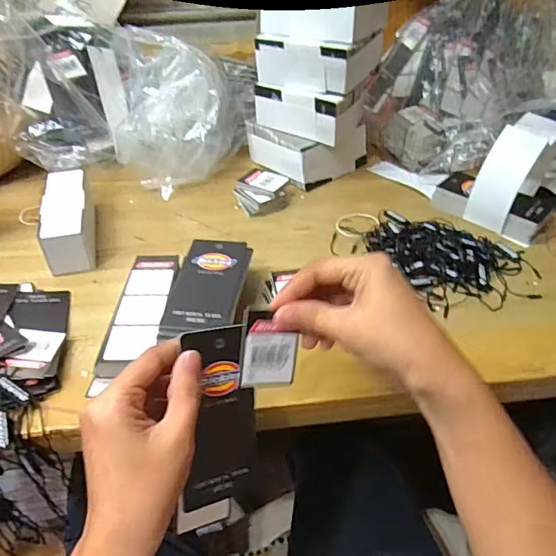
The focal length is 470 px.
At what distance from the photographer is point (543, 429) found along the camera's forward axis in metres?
0.855

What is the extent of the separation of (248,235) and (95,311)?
0.544ft

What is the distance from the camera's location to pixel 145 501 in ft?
0.743

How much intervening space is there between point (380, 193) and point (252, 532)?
46.6 centimetres

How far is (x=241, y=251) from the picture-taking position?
1.353 ft

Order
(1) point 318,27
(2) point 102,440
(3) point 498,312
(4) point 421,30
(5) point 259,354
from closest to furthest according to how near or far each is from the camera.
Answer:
(2) point 102,440
(5) point 259,354
(3) point 498,312
(1) point 318,27
(4) point 421,30

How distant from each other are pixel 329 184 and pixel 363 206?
6.1 cm

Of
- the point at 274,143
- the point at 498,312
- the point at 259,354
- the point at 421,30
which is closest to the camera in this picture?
the point at 259,354

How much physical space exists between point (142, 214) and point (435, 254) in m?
0.310

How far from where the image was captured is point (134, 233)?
492 millimetres

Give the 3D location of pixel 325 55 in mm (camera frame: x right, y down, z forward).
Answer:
(49, -231, 490)

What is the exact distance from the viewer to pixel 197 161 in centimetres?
55.0

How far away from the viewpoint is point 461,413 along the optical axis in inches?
9.93

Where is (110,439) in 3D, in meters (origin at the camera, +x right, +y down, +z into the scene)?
(-0.082, 0.079, 0.230)

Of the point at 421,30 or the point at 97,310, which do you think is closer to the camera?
the point at 97,310

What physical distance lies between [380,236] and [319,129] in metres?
0.152

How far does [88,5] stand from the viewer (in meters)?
0.653

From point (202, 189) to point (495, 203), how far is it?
0.319 meters

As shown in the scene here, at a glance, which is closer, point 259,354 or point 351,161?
point 259,354

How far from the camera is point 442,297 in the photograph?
1.348 feet

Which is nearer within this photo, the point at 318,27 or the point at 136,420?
the point at 136,420

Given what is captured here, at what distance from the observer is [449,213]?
0.506m

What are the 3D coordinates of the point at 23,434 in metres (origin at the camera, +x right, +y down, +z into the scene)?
(-0.170, 0.104, 0.314)
